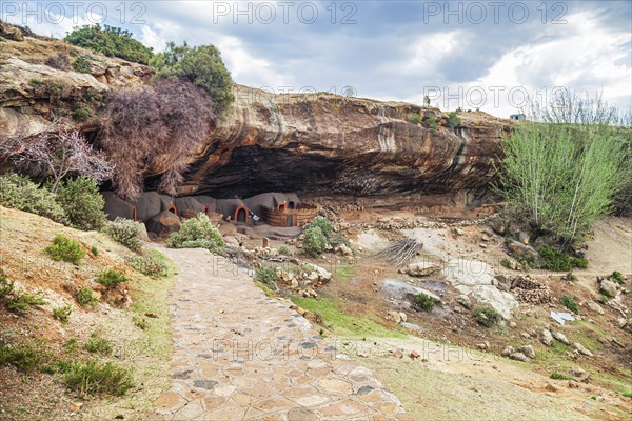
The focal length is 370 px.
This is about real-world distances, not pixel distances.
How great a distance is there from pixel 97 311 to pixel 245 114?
12.9 metres

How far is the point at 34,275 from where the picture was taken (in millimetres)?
4883

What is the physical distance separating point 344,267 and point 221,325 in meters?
8.61

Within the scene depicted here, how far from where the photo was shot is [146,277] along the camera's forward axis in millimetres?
7504

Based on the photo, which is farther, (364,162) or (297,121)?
(364,162)

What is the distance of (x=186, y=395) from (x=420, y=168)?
21966mm

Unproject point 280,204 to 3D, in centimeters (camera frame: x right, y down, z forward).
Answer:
(-202, -33, 2141)

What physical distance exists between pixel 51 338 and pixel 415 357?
5066mm

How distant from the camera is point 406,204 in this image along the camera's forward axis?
26.4 meters

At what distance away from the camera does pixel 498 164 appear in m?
25.9

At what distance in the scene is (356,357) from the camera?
525 centimetres

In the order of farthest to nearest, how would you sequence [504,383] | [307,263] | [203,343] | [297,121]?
1. [297,121]
2. [307,263]
3. [504,383]
4. [203,343]

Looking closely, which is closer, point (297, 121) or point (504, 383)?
point (504, 383)

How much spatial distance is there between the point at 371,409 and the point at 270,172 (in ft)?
59.9

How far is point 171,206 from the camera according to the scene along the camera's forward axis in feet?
56.0

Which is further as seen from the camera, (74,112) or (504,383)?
(74,112)

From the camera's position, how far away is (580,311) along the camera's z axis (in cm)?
1373

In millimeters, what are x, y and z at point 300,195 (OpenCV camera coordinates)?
(-978, -978, 23891)

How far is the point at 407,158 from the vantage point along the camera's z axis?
73.0 feet

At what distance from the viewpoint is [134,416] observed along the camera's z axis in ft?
10.0

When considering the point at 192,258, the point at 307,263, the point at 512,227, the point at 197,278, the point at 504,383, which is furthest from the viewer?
the point at 512,227

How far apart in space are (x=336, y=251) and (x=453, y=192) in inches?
608

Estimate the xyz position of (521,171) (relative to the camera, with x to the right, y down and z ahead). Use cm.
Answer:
(1185, -227, 2148)
